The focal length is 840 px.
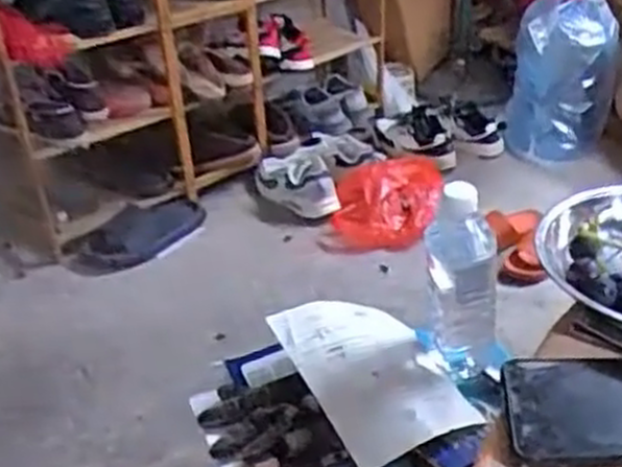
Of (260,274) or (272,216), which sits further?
(272,216)

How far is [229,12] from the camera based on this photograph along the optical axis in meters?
2.304

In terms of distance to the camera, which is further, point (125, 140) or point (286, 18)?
point (286, 18)

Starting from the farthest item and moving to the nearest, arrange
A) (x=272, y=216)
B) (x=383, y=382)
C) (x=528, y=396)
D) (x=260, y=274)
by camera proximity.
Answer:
(x=272, y=216), (x=260, y=274), (x=383, y=382), (x=528, y=396)

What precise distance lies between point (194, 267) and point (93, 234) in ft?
1.057

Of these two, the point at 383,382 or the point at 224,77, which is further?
the point at 224,77

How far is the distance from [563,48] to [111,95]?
1.165 m

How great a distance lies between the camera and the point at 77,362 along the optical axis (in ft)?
5.852

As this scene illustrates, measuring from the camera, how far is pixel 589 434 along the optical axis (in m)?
0.400

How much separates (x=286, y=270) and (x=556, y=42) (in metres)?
0.985

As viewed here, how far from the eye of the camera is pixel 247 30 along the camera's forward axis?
2.336 meters

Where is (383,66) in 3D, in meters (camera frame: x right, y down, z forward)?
(0.241, -0.531, 2.760)

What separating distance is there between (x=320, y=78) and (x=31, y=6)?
0.802 m

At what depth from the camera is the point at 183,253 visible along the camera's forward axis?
2.081 m

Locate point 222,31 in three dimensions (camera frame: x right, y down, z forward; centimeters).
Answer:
(-20.2, -50.5, 230.7)

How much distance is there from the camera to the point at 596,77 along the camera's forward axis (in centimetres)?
235.7

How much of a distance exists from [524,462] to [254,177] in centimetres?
201.1

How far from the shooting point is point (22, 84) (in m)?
2.110

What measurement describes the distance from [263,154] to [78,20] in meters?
0.582

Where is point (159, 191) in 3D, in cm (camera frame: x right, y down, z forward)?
(-34.9, -9.6, 223.1)

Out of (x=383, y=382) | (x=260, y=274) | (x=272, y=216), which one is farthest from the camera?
(x=272, y=216)

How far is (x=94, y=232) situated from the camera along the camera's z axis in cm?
224.2

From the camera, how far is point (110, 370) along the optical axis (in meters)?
1.758
